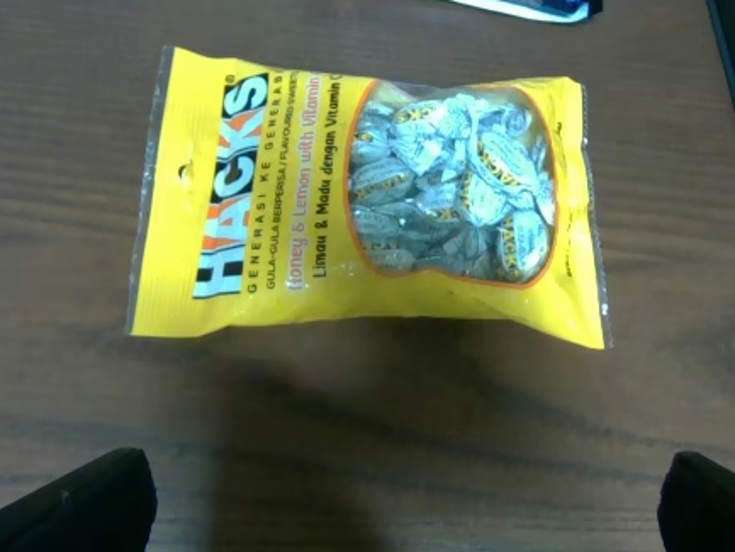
From where this photo was taken, how far away is the surface at [409, 449]? (in cm)
Answer:
19.1
Out of the surface at [691, 111] and the surface at [496, 454], which is closer in?
Answer:
surface at [496, 454]
Is it the surface at [296, 467] or the surface at [667, 95] that's farther from the camera?
Answer:
surface at [667, 95]
